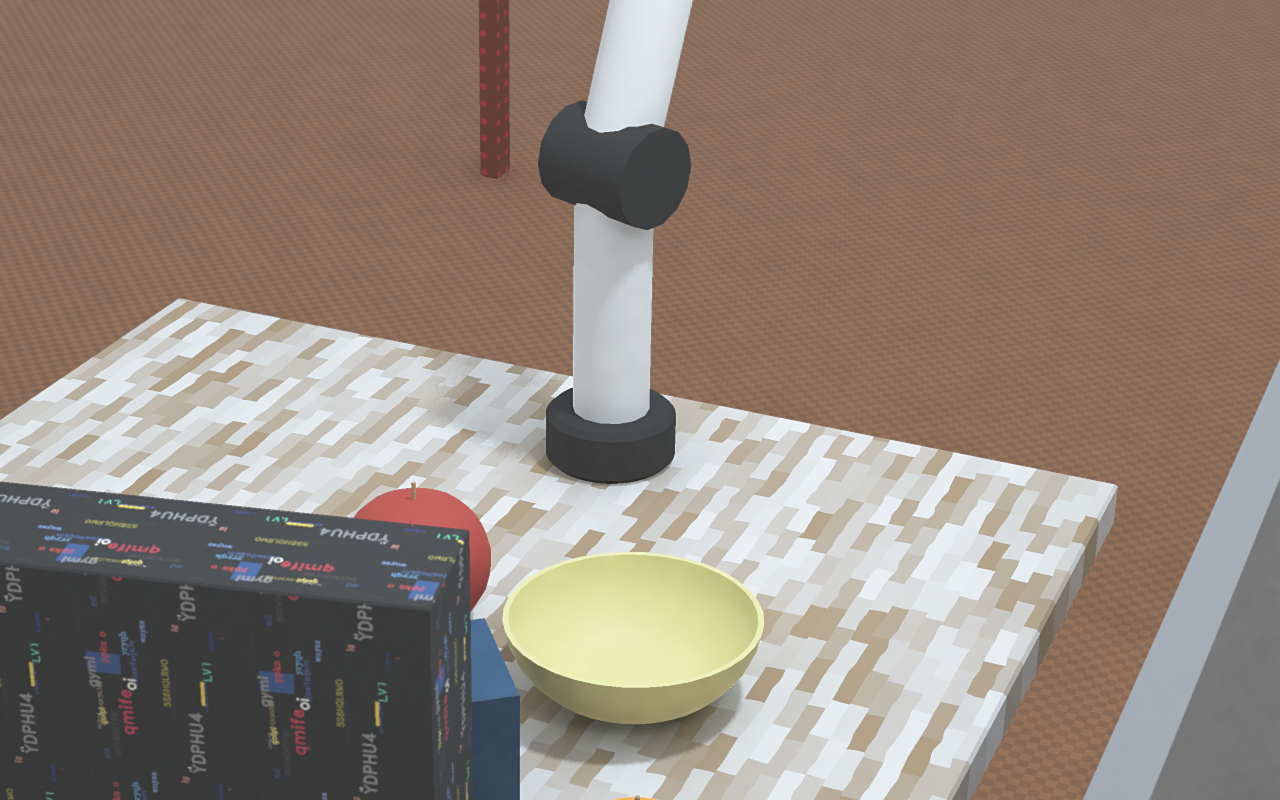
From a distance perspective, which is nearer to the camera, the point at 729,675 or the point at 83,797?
the point at 83,797

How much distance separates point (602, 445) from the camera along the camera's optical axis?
1537mm

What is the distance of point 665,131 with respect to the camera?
4.828 ft

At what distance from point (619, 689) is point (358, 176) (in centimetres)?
273.9

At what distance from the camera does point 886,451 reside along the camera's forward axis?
1.599 metres

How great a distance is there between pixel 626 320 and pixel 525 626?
0.250 m

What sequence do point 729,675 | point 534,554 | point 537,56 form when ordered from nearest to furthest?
point 729,675, point 534,554, point 537,56

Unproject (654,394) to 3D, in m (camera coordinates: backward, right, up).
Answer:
(-1.588, 0.009, 0.003)

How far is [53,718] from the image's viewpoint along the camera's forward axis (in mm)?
865

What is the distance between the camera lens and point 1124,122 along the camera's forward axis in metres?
4.211

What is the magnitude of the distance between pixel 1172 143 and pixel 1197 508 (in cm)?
127.9

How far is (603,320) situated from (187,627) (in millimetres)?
704

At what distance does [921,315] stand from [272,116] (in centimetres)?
126.1

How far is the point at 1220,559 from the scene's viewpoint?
0.965 meters

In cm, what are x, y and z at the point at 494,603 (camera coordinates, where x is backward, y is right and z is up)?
(-142.1, -8.3, -11.6)

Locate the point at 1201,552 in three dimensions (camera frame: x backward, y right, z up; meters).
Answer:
(-0.970, 0.217, -0.059)

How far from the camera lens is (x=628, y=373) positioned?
1.537 metres

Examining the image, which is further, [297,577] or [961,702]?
[961,702]

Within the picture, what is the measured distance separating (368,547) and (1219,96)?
3.700 metres

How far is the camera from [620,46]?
1.463m

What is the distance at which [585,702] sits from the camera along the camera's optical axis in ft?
4.184

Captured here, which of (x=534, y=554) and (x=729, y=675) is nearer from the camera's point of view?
(x=729, y=675)

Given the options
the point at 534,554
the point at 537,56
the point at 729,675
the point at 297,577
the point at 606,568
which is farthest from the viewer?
the point at 537,56
